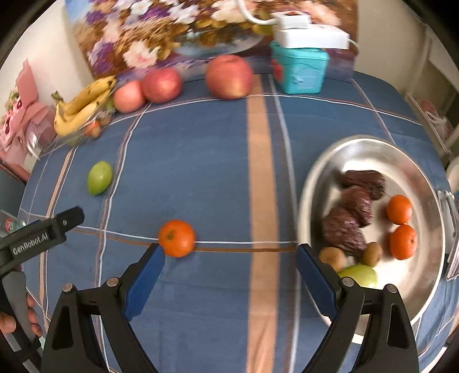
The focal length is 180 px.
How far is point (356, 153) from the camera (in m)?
0.16
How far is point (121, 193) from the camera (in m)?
0.20
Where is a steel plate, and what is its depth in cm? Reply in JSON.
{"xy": [364, 149], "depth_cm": 15.5}
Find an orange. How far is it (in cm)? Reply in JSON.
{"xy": [175, 236], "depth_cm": 14.6}
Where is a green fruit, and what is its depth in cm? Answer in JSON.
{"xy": [101, 174], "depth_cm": 19.6}
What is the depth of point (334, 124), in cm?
19.6
